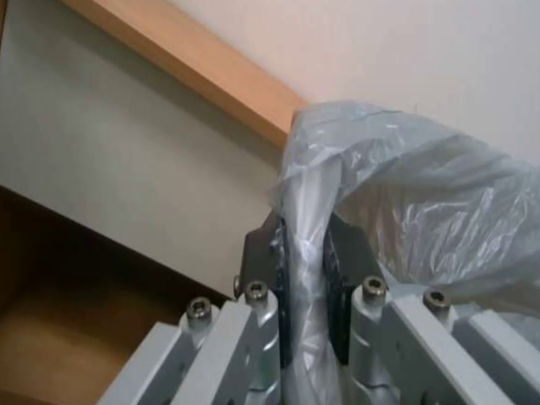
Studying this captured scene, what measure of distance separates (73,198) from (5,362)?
0.750ft

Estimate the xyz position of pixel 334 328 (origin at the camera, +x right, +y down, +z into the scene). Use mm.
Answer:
(23, 33, 105)

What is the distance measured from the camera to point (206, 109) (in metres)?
0.277

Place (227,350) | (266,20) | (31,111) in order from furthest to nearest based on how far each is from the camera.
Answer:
(266,20), (31,111), (227,350)

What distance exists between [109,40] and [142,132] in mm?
62

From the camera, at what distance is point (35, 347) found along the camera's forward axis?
1.354ft

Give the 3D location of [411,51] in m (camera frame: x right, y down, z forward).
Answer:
(0.249, -0.199, 0.517)

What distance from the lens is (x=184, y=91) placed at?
270mm

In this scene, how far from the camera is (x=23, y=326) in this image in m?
0.421

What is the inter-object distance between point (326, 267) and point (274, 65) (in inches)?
18.37

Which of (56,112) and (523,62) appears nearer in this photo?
(56,112)

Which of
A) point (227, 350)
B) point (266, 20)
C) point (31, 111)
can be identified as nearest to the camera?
point (227, 350)

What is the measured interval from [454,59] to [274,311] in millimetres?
580

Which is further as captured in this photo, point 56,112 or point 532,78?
point 532,78

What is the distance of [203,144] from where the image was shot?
0.945ft

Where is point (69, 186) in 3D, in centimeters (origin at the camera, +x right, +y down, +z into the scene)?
(-19.3, -1.2, 29.1)

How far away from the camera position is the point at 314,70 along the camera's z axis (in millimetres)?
535

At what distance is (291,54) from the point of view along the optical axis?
0.528 m

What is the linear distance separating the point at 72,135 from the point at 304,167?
9.64 inches

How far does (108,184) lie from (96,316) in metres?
0.275

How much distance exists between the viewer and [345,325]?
10.2 cm

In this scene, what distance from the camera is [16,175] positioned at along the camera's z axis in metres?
0.285

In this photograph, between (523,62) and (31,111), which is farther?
(523,62)
